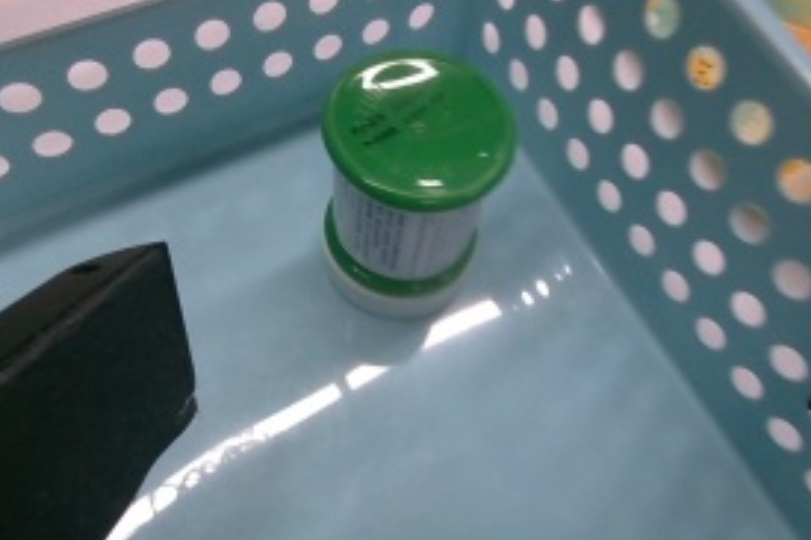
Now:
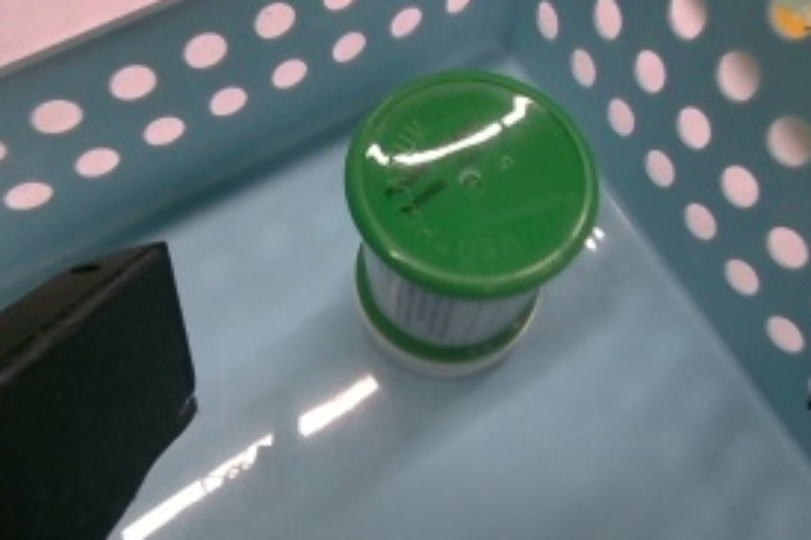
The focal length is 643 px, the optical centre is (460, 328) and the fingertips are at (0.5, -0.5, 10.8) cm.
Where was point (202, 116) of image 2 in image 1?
[203, 92]
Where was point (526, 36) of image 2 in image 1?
[474, 52]
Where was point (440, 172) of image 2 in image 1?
[395, 120]
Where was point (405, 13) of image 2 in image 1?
[375, 23]
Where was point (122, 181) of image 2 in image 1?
[131, 141]
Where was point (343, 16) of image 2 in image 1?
[325, 19]
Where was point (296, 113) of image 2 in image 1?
[279, 101]
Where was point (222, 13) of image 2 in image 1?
[229, 4]
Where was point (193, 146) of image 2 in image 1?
[193, 117]
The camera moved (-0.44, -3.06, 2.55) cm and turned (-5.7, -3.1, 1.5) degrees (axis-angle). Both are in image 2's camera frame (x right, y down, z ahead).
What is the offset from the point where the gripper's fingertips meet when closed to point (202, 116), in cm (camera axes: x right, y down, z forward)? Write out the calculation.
In image 1: (203, 92)
Lens distortion: small
With the camera's turn undone = (203, 92) rotated by (5.7, 3.1, -1.5) degrees = (226, 29)
Disparity in y = 29 - 116 = -87 px
Pixels from centre = 29 - 328 = -299 px
Depth = (focal length × move down - pixels from centre × move ahead) / disparity = (643 × (-3.06) - (-299) × 2.55) / (-87) = (-1967.58 - (-762.45)) / (-87) = -1205.13 / (-87) = 13.9 cm
Right of the camera = (x - centre x) × depth / focal length = (202 - 460) × 13.9 / 643 = -5.6 cm
Down from the camera = (y - centre y) × depth / focal length = (116 - 328) × 13.9 / 643 = -4.6 cm
From the fingertips = (right, down, depth) - fingertips = (-5.6, -4.6, 13.9) - (0.5, -0.5, 10.8) = (-6.1, -4.1, 3.1) cm
Between the fingers? no
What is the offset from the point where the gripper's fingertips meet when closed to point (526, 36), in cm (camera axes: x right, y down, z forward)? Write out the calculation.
In image 1: (474, 52)
Lens distortion: small
With the camera's turn undone = (474, 52) rotated by (5.7, 3.1, -1.5) degrees = (502, -29)
Disparity in y = -29 - 36 = -65 px
Pixels from centre = -29 - 328 = -357 px
Depth = (focal length × move down - pixels from centre × move ahead) / disparity = (643 × (-3.06) - (-357) × 2.55) / (-65) = (-1967.58 - (-910.35)) / (-65) = -1057.23 / (-65) = 16.3 cm
Right of the camera = (x - centre x) × depth / focal length = (526 - 460) × 16.3 / 643 = 1.7 cm
Down from the camera = (y - centre y) × depth / focal length = (36 - 328) × 16.3 / 643 = -7.4 cm
From the fingertips = (right, down, depth) - fingertips = (1.7, -7.4, 16.3) - (0.5, -0.5, 10.8) = (1.2, -6.9, 5.5) cm
Between the fingers? no
